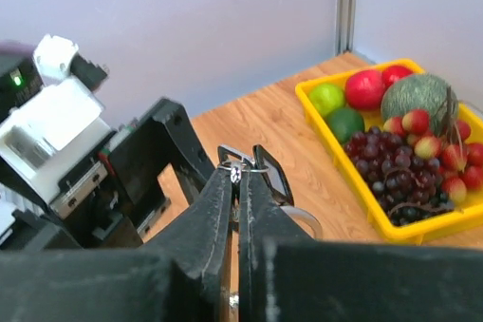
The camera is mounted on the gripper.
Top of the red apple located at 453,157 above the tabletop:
0.079 m
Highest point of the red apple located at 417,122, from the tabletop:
0.116 m
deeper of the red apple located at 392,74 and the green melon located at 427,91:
the red apple
